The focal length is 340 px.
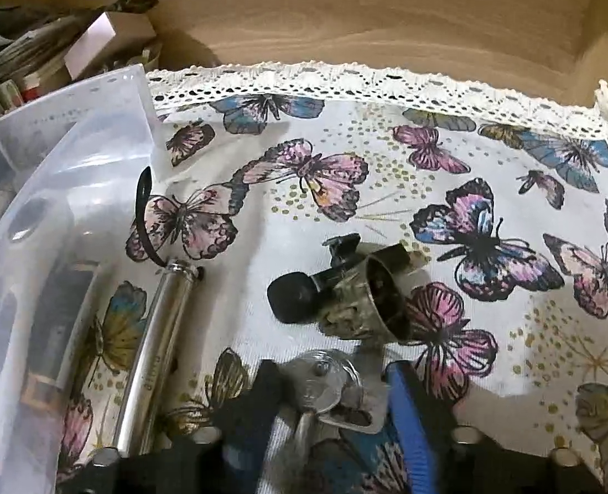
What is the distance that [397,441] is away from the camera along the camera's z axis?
0.099 m

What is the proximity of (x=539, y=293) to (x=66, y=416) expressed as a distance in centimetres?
22.1

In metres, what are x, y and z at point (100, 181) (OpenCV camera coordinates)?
(-0.145, -0.051, 0.211)

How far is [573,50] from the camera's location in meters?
0.211

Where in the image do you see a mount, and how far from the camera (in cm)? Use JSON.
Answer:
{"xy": [358, 297], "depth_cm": 10.8}

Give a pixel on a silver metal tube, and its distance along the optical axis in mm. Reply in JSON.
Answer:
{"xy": [154, 348], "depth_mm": 120}

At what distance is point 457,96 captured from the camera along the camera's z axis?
0.740ft

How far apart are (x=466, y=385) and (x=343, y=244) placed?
76 millimetres

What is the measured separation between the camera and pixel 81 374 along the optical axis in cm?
12.1

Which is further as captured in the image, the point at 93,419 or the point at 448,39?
the point at 448,39

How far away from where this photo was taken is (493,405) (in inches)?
3.98

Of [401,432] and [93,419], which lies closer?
[401,432]

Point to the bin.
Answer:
[11,265]

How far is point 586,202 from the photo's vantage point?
0.165 m

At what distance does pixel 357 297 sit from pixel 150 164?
0.161m

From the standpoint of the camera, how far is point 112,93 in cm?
16.1

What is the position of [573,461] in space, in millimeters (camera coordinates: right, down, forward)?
(63, 49, 49)

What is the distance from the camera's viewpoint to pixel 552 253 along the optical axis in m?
0.144

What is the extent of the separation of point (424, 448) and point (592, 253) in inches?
6.27

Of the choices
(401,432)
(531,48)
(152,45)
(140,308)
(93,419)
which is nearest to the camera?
(401,432)
